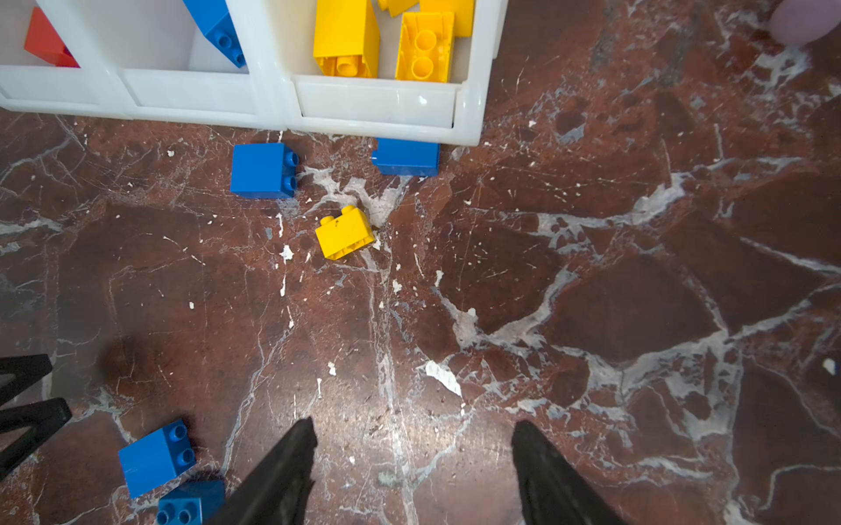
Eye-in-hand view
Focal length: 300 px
(1) As seen in the picture, which way should the gripper move horizontally to close the gap between itself and the blue brick @ (261, 171)?
Solution: left
(2) Which way along the left-right axis of the frame is the hand from the yellow brick @ (345, 231)?
Solution: right
